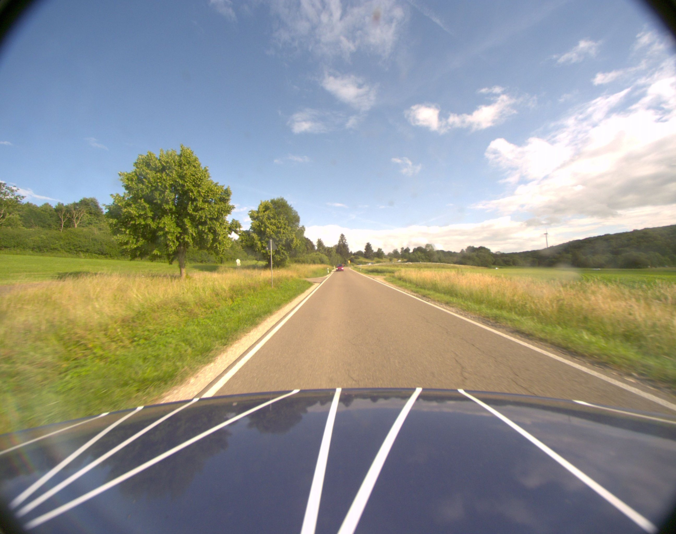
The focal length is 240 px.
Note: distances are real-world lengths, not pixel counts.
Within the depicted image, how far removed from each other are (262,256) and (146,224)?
21.3 m

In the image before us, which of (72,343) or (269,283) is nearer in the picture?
(72,343)

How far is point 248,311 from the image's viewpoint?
899 cm

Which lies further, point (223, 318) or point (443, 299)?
point (443, 299)

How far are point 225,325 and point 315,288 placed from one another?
36.4ft

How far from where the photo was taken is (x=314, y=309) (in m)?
9.31

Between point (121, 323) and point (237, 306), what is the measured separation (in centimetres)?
411

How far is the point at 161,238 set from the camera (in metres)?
16.0

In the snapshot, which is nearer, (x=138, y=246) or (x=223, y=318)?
(x=223, y=318)

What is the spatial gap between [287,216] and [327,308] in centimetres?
3414

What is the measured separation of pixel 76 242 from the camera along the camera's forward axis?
41.9 m

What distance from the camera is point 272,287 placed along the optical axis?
1486 cm

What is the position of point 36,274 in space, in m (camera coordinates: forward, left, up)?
(21.36, 27.23, -0.46)

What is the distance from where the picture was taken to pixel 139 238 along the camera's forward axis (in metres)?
17.4

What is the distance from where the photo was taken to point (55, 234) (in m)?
40.3

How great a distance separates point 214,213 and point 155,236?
4.57m

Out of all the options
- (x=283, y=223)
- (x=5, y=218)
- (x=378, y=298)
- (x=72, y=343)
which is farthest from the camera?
(x=5, y=218)

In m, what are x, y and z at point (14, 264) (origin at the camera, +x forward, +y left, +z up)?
(24.67, 33.74, 0.57)

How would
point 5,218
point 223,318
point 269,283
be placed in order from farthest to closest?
point 5,218
point 269,283
point 223,318

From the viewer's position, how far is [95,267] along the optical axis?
29519 millimetres

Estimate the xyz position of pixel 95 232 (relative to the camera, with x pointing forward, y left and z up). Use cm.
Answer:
(4684, 4823, 727)

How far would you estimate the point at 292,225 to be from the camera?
40.7 metres

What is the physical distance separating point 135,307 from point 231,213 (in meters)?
12.1
